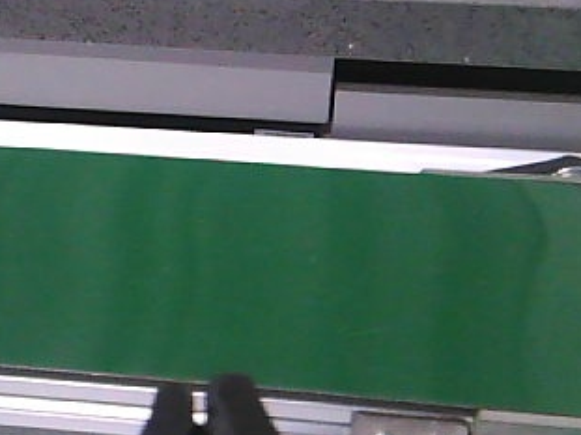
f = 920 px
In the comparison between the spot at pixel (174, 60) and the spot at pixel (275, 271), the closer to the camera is the spot at pixel (275, 271).
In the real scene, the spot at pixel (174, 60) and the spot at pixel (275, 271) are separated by 11 inches, point to point.
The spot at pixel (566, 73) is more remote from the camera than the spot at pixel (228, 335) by 11 inches.
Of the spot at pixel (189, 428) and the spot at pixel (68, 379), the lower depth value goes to the spot at pixel (189, 428).
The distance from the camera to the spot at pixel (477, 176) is 16 inches.
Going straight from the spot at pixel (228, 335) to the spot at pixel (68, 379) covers 2 inches.
